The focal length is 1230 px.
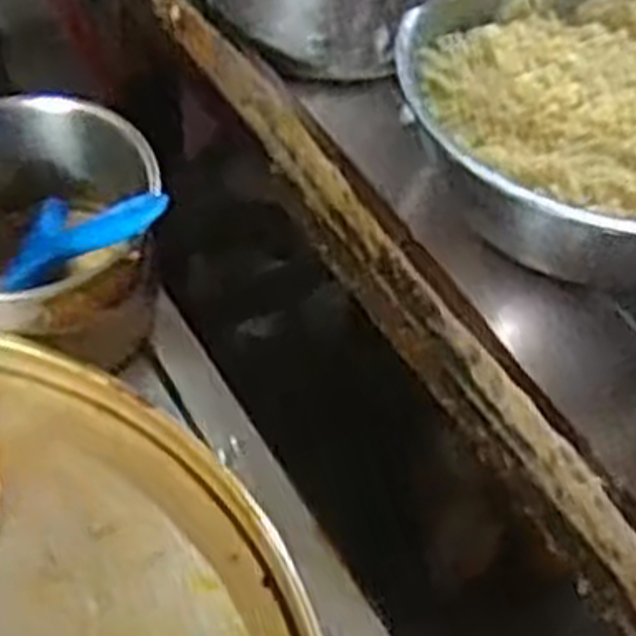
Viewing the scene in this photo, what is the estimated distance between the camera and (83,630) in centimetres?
62.6

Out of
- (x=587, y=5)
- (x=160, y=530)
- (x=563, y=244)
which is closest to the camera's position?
(x=160, y=530)

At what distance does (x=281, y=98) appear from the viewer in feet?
2.525

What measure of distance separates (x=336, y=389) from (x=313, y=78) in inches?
30.01

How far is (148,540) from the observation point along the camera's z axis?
652 millimetres

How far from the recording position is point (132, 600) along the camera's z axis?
0.636 meters

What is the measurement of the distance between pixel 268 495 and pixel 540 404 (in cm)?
17.9

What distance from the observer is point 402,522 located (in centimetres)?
149.1

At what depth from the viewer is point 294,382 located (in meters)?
1.562

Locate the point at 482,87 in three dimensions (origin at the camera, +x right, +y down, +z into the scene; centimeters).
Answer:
(10.0, -14.0, 74.5)

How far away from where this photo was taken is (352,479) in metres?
1.513

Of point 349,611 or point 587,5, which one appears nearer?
point 349,611

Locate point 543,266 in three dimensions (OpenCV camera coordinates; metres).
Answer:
(0.137, -0.031, 0.747)

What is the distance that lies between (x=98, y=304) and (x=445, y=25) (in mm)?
315

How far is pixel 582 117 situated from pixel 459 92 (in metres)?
0.076

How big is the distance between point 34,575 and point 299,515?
157 millimetres

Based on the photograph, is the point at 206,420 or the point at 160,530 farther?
the point at 206,420

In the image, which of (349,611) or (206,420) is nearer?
(349,611)

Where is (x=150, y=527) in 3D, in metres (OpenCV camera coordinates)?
(-0.090, 0.112, 0.656)

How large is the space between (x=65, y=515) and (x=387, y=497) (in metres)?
0.883

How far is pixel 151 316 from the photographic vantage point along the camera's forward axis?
2.611ft

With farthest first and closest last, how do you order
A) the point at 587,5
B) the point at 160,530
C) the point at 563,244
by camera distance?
the point at 587,5, the point at 563,244, the point at 160,530

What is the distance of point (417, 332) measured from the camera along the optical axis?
0.698 m
